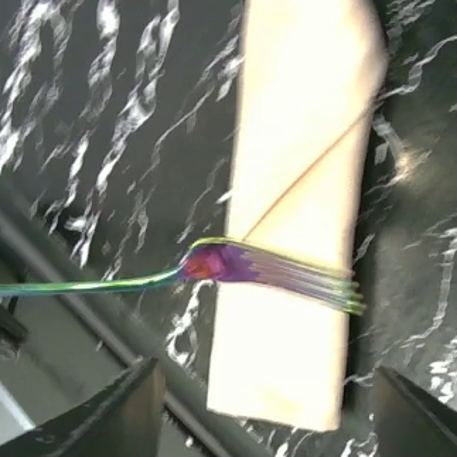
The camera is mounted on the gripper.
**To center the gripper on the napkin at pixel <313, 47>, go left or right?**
Right, no doubt.

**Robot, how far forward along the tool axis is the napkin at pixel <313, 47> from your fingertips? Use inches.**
8.6in more.

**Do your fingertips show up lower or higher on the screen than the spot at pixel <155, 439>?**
The fingertips are higher in the picture.

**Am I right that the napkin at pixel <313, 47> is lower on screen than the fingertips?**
No.

